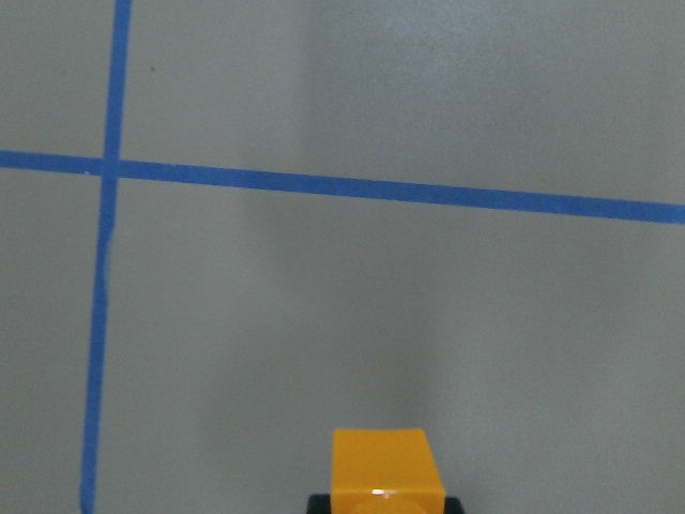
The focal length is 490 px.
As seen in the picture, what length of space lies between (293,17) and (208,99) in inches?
2.51

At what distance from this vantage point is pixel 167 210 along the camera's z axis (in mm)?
276

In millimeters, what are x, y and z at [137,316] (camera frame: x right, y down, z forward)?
(-117, 35, 280)

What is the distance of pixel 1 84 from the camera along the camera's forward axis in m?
0.28

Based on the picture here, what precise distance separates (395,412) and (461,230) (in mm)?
104

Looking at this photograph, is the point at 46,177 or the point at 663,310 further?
the point at 46,177

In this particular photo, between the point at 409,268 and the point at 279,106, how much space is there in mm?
112

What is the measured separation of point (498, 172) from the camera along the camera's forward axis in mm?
258

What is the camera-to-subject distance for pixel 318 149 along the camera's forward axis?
0.27 meters

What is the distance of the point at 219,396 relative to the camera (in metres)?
0.28

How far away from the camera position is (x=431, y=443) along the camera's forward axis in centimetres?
26.6

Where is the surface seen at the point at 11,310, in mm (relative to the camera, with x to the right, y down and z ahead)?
(-194, 32, 288)

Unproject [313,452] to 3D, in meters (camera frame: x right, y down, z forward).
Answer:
(-0.017, 0.109, 0.273)

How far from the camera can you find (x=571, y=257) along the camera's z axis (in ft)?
0.84

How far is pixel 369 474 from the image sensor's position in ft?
0.48

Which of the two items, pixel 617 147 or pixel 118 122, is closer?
pixel 617 147

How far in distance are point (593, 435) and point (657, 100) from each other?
17.5 cm

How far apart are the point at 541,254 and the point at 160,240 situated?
20.7cm

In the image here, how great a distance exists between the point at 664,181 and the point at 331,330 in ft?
0.61

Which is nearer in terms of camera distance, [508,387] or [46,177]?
[508,387]

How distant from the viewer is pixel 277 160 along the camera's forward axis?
0.883 ft
